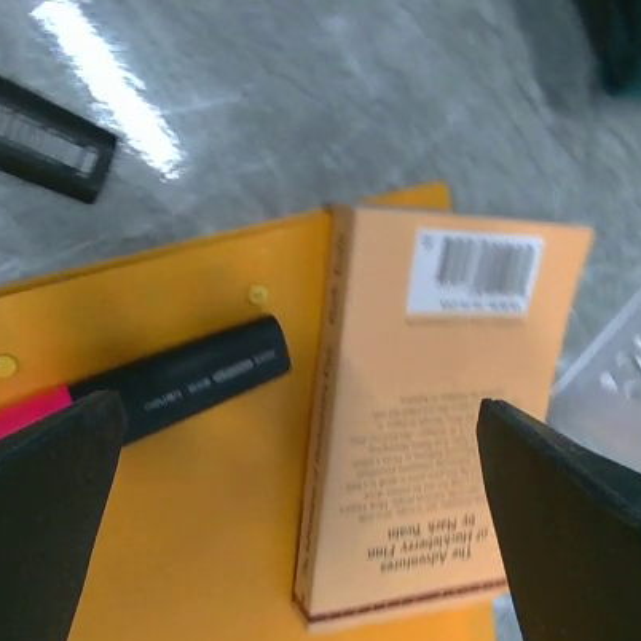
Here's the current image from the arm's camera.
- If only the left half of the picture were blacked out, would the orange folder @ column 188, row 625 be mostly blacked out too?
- yes
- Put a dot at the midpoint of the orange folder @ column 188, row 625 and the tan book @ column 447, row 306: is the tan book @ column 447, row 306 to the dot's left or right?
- right
